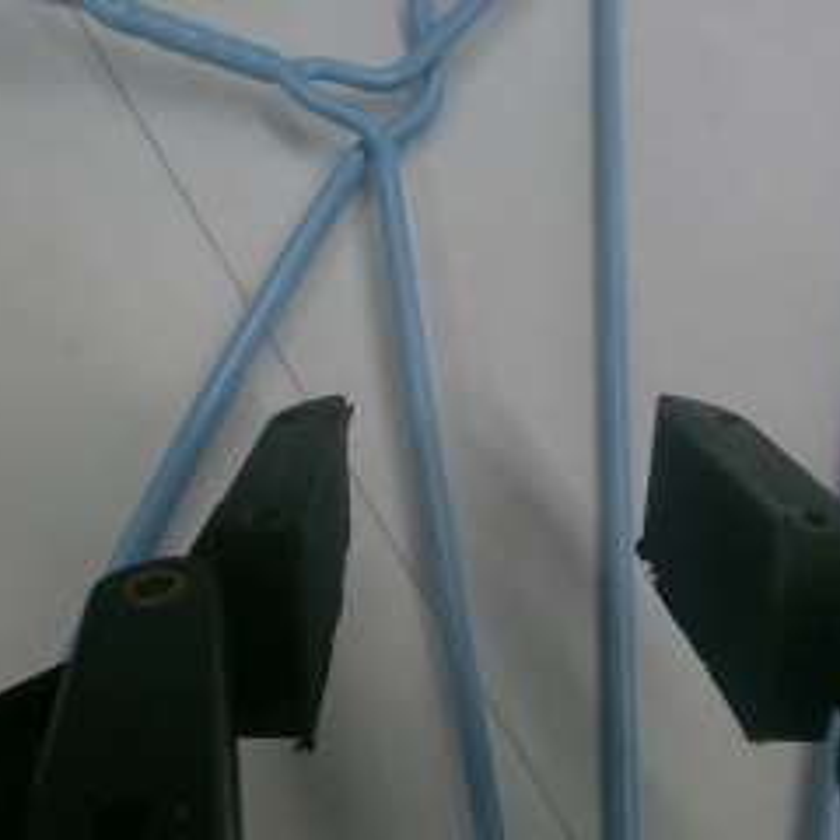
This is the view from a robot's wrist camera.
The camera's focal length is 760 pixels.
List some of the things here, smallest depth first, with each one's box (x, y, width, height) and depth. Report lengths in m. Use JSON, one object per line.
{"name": "blue cable", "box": [592, 0, 45, 840], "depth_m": 0.129}
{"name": "blue cable", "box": [80, 0, 424, 840], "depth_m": 0.138}

